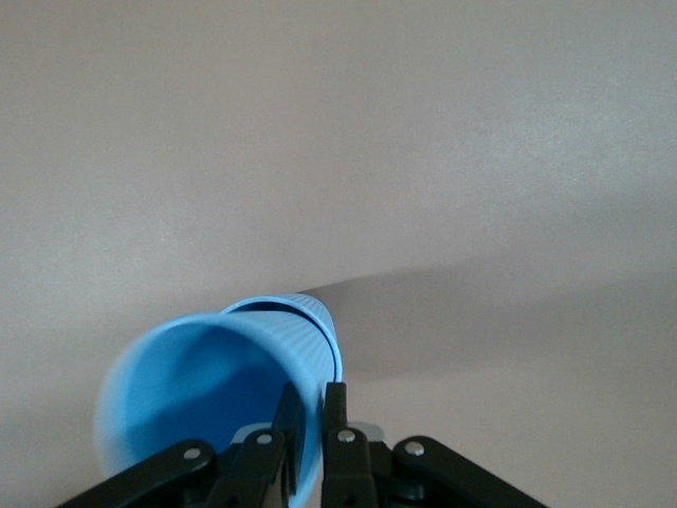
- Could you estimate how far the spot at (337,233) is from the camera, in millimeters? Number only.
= 319
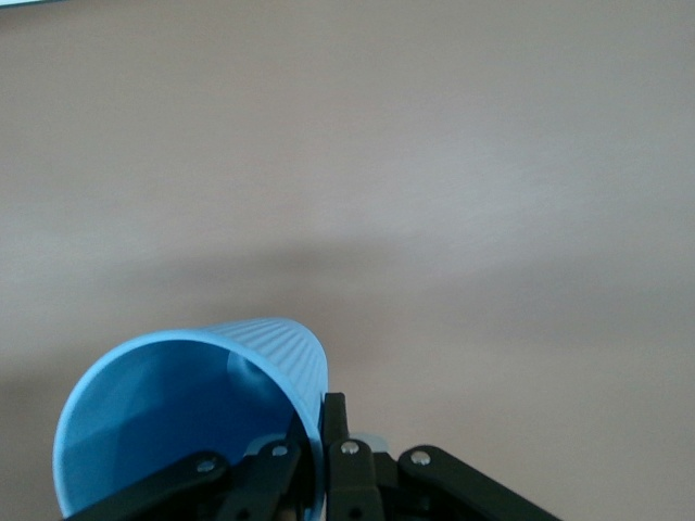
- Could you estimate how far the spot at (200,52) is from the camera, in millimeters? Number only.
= 384
